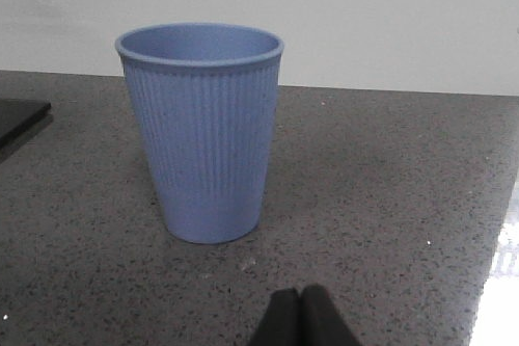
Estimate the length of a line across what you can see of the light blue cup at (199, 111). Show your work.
True size ~ 12.7 cm
Endpoints: (199, 23), (199, 243)
Apparent size = 243 - 23 = 220 px
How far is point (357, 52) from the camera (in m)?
0.525
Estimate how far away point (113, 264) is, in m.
0.269
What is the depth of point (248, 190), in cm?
27.9
